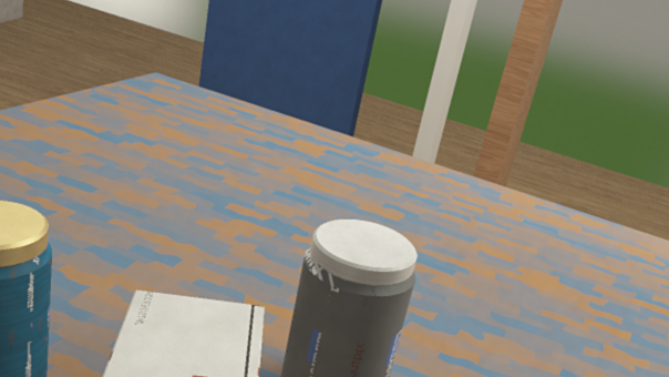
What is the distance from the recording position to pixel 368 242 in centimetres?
54.4

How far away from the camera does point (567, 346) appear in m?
0.730

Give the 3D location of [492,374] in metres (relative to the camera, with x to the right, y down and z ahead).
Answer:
(0.144, 0.169, 0.661)

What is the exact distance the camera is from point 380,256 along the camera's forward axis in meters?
0.527

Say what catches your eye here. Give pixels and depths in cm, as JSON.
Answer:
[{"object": "jar", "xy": [347, 321], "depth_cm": 52.1}]

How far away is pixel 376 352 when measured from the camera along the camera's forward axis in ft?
1.762

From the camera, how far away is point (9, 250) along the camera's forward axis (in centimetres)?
43.7

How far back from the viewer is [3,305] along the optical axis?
1.463 ft

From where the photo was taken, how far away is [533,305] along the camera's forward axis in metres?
0.797

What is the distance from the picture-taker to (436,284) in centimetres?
80.0
